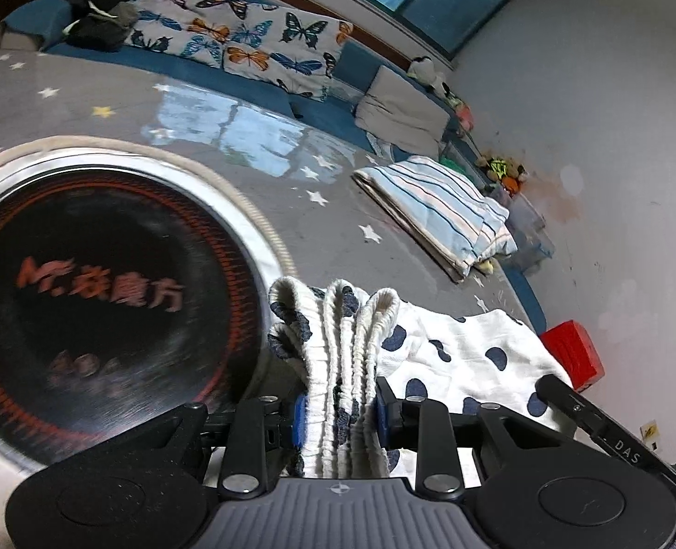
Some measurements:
Q1. distance camera pixel (480, 229)
A1. 1.5 feet

Q2. In this picture, how far from the camera is pixel (297, 56)?
A2. 4.9 feet

Q3. Is pixel (340, 396) farther from the camera than pixel (416, 137), or is it the other way around?
A3. pixel (416, 137)

Q4. Which one is more in the foreground, pixel (546, 140) or pixel (262, 21)?
A4. pixel (262, 21)

Q5. Is distance camera to pixel (393, 75) smaller than 3 feet?
A5. nope

Q6. Report the point-to-point distance between pixel (393, 75) and pixel (546, 140).
A6. 3.4 feet

Q7. Distance of pixel (340, 396) relative to pixel (480, 229)?
A7. 1.3 feet

Q8. Not the pixel distance, the real one: how far is pixel (297, 56) from pixel (262, 21)?
A8. 0.9 feet

